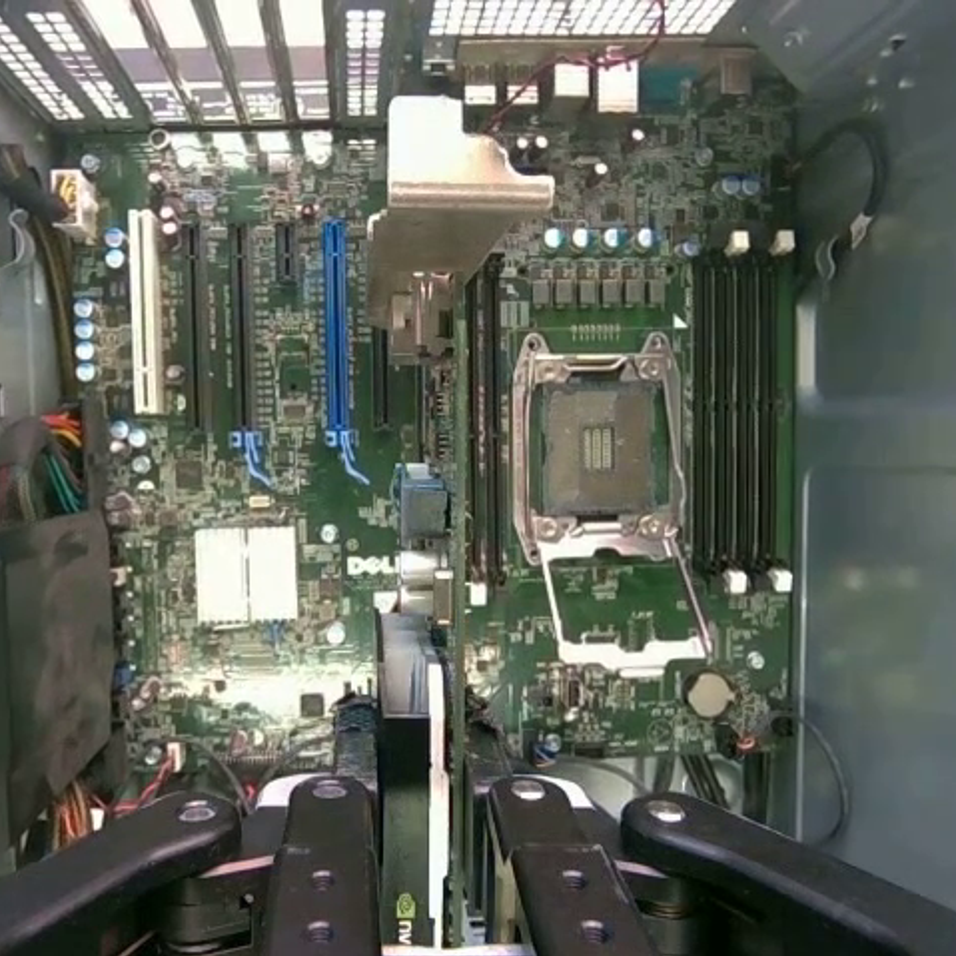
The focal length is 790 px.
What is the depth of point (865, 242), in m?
0.305
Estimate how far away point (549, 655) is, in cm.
35.5
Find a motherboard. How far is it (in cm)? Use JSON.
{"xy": [609, 380], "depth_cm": 34.8}
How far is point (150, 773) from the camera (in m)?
0.354
